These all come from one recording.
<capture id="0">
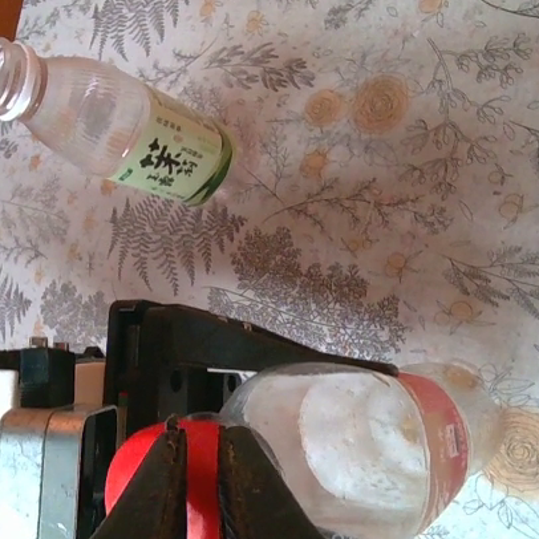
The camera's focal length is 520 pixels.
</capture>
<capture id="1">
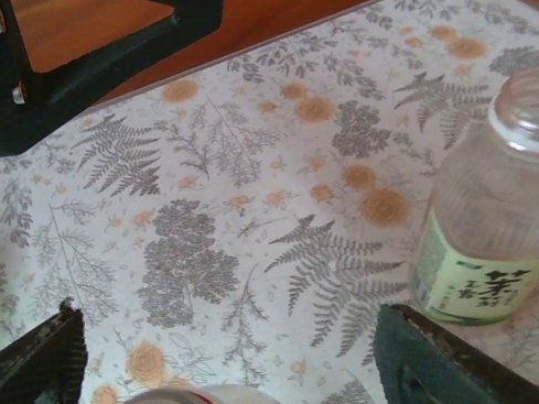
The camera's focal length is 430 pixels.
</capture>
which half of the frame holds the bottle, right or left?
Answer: right
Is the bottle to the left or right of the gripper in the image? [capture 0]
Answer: left
